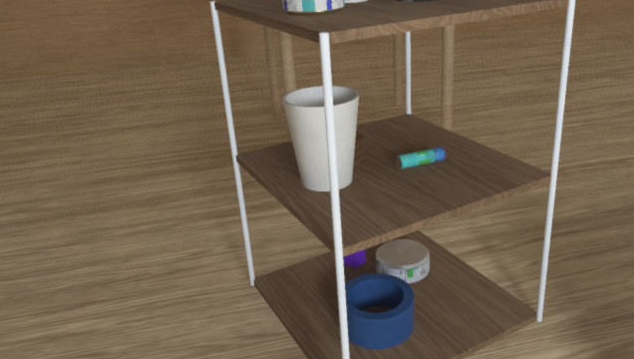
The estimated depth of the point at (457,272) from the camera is 877 mm.
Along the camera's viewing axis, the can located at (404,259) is 860 mm out.
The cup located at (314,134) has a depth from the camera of 647 mm.
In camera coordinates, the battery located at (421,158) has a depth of 727 mm.
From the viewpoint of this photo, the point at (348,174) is 690 mm away.
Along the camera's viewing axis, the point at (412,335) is 755 mm out.
